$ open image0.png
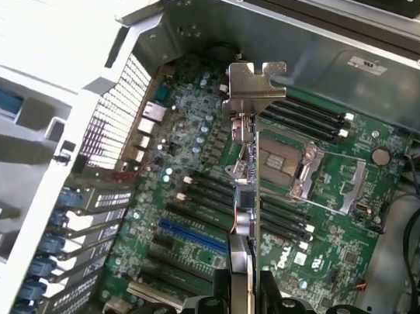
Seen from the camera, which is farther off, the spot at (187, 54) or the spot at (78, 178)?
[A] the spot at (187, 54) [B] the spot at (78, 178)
[A]
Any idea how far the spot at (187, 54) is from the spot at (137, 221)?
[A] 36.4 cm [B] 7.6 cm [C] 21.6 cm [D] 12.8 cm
[C]
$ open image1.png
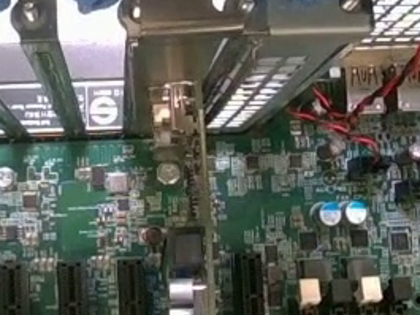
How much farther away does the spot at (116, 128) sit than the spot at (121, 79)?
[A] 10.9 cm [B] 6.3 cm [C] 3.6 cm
[B]
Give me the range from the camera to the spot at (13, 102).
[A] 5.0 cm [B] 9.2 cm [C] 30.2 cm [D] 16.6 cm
[D]
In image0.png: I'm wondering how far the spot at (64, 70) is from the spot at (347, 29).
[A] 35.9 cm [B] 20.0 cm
[A]
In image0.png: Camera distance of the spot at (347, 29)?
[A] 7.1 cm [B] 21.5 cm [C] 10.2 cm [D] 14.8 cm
[B]
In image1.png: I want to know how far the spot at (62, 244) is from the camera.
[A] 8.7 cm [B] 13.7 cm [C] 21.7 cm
[C]
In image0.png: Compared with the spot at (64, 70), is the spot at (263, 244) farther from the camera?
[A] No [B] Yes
[A]
